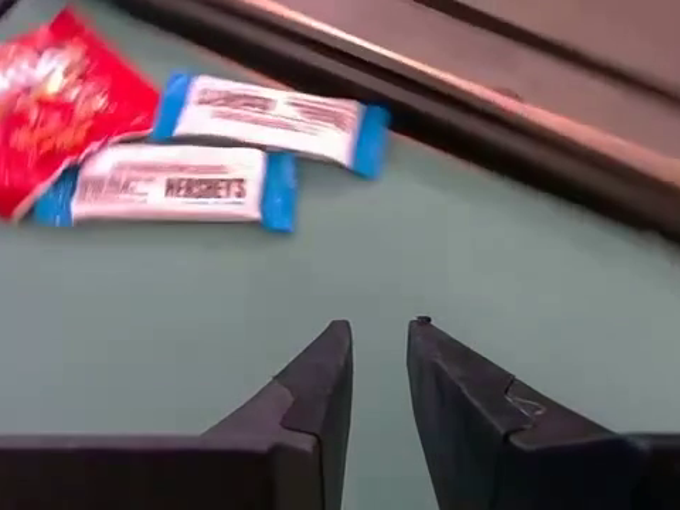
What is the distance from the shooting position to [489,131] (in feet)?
0.63

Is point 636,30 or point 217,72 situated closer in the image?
point 217,72

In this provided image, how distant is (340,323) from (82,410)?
109 millimetres

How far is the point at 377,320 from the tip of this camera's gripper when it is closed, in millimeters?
62

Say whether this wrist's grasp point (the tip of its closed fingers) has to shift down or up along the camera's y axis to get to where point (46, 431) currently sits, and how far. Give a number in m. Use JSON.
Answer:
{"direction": "down", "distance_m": 0.039}

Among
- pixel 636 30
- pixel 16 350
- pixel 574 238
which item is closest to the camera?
pixel 16 350

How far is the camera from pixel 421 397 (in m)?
0.09

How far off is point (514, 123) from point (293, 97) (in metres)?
0.10

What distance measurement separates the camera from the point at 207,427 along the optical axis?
0.508 feet

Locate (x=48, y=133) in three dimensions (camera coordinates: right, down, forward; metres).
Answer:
(-0.117, -0.049, 0.182)

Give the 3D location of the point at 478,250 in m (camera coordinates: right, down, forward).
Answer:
(0.055, -0.002, 0.183)

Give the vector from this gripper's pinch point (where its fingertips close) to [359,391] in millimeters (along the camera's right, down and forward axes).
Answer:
(-3, 28, 52)

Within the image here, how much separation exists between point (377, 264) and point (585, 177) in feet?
0.30

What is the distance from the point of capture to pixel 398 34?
0.23 meters

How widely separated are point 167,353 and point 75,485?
0.445ft

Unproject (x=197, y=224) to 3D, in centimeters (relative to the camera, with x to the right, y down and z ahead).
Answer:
(-5.7, -1.2, 18.2)

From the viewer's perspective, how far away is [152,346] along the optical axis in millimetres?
164

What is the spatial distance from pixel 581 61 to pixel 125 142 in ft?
0.71

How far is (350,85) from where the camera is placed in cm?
20.0

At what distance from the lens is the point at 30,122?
0.18 metres

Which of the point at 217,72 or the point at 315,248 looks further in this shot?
the point at 217,72

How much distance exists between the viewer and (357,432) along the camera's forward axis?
0.16 metres

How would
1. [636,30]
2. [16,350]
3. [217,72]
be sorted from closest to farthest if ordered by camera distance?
[16,350] → [217,72] → [636,30]

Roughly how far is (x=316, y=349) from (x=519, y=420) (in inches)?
1.54

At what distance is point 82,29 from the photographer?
0.687 ft

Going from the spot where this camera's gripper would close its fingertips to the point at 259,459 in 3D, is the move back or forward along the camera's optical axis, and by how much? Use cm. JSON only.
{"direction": "back", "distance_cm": 7.5}
